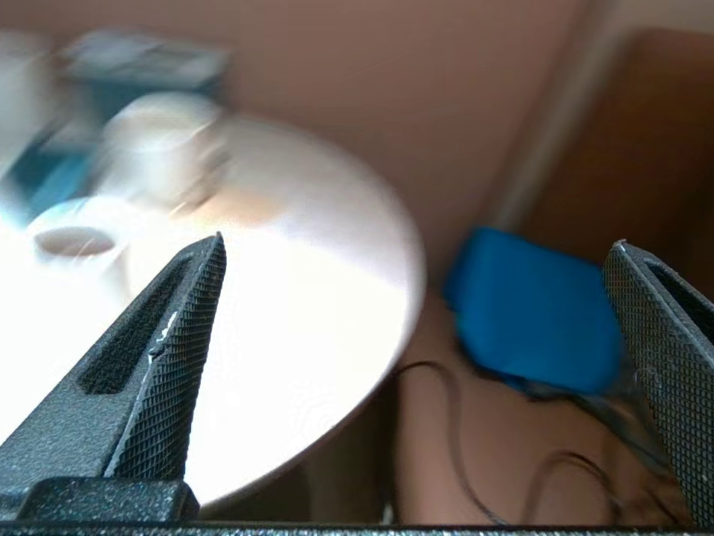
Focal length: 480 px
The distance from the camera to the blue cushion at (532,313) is 76 centimeters.
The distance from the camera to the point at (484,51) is 69 centimeters.
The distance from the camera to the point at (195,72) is 62 centimeters.
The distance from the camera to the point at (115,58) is 60 centimeters.
